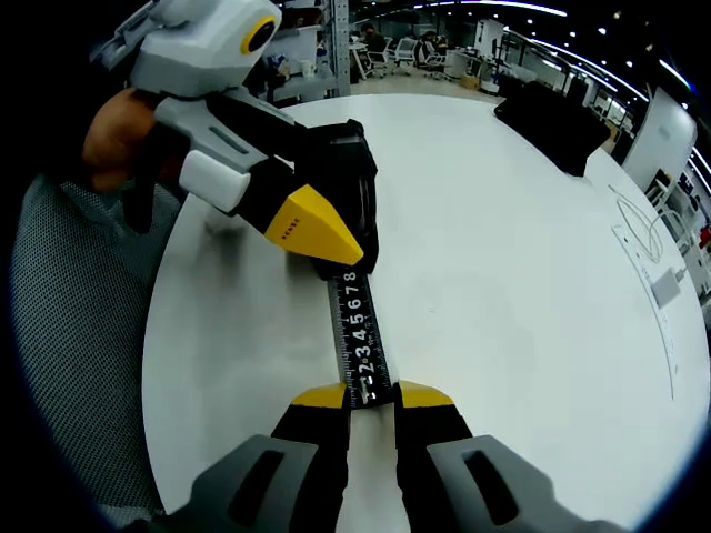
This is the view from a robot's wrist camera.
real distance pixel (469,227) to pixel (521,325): 0.094m.
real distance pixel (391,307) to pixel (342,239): 0.059m.
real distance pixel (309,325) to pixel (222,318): 0.068m.
